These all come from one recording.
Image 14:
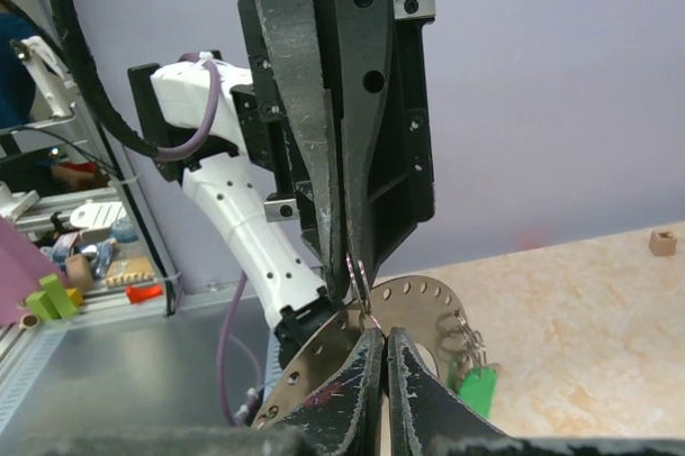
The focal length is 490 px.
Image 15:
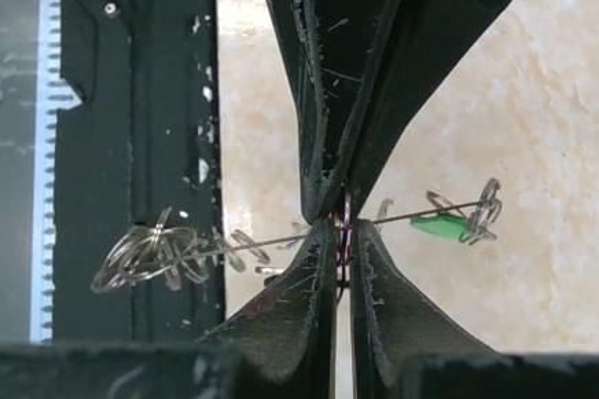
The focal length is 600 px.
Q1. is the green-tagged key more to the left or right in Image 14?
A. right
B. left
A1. A. right

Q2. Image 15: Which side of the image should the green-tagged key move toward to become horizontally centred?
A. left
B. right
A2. A. left

